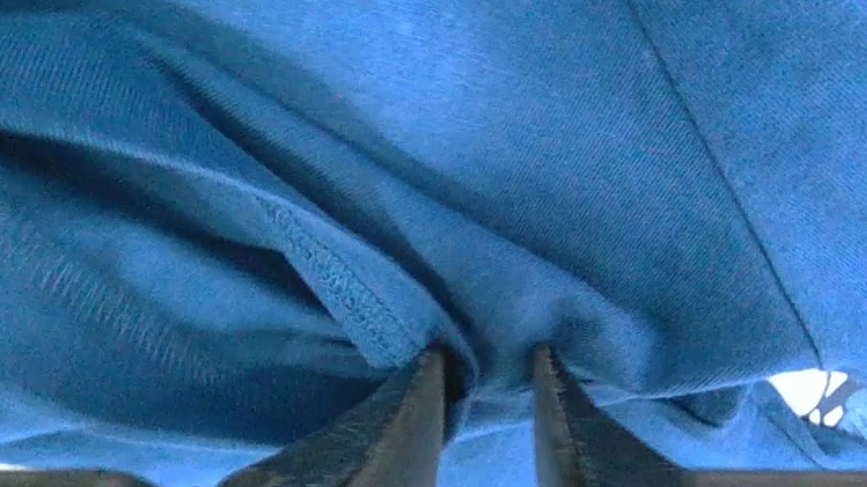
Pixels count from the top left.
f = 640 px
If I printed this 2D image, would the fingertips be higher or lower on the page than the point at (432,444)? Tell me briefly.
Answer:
The fingertips are higher in the 2D image.
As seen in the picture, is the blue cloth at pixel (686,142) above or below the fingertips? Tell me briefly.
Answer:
The blue cloth at pixel (686,142) appears above the fingertips in the picture.
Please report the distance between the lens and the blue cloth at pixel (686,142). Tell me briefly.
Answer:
Depth: 11.9 cm.
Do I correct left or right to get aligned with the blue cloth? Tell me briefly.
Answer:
Should be right.
